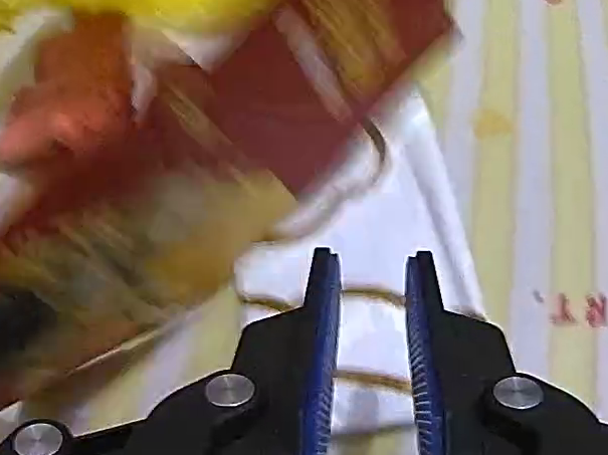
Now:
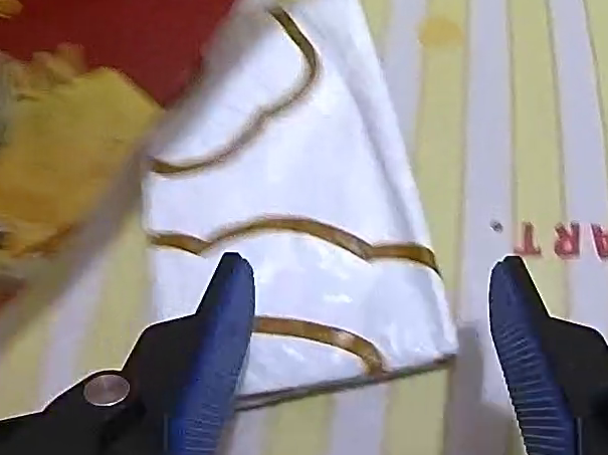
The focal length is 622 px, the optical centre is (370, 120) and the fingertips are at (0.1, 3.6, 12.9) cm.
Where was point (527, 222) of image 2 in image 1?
[562, 294]
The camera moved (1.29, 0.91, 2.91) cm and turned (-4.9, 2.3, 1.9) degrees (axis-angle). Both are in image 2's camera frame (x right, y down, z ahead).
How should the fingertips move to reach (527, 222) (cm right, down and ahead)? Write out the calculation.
In image 1: (562, 294)
Lens distortion: too large to triangulate
Depth ≈ 15.4 cm
Right of the camera = (x − centre x) × depth / focal length = (527 − 370) × 15.4 / 622 = 3.9 cm
Down from the camera = (y − centre y) × depth / focal length = (222 − 120) × 15.4 / 622 = 2.5 cm
From the fingertips = (right, down, depth) − fingertips = (3.9, 2.5, 15.4) − (0.1, 3.6, 12.9) = (3.8, -1.1, 2.5) cm
Would closing now pinch that exact spot? no
